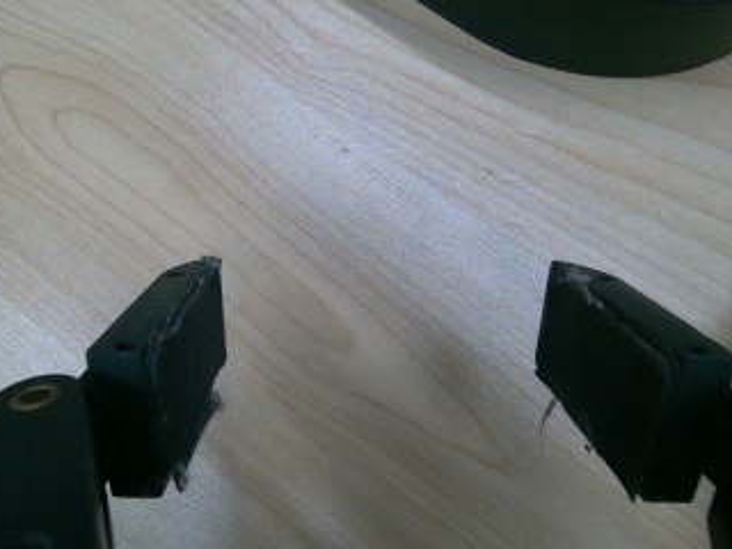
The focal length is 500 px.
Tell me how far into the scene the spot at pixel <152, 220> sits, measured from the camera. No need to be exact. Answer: 0.13 m
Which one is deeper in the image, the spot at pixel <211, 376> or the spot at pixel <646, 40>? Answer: the spot at pixel <646, 40>
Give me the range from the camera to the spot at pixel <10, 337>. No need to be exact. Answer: 0.12 m
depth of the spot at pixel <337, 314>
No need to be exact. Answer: 0.13 m
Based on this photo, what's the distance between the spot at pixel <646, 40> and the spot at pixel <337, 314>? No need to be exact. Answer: 0.11 m
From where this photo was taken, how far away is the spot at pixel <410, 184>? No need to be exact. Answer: 0.14 m
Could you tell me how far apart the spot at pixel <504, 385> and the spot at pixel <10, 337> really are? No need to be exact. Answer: 0.12 m
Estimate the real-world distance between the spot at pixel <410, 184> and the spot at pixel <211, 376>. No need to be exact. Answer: 0.07 m
